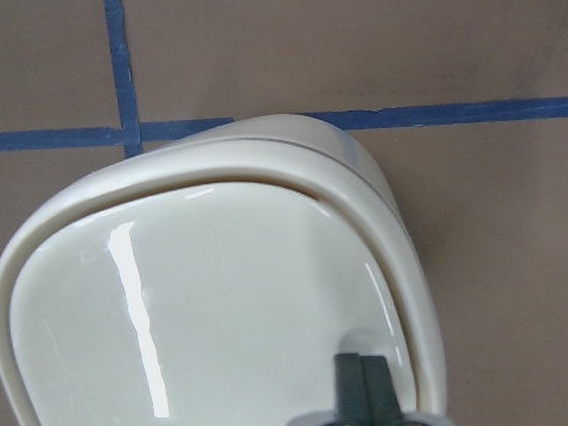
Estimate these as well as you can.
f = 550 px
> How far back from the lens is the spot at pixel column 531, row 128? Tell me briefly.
Around 25.9 centimetres.
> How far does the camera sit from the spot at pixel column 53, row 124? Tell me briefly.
Roughly 28.9 centimetres from the viewpoint.
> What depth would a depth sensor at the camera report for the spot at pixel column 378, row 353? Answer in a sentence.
It's roughly 15.2 centimetres from the lens.
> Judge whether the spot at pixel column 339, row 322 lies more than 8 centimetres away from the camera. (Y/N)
Y
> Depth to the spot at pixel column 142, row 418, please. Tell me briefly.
About 16.7 centimetres.
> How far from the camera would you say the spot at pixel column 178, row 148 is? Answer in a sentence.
I'd estimate 15.3 centimetres.
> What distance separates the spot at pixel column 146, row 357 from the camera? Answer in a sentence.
I'd estimate 16.0 centimetres.
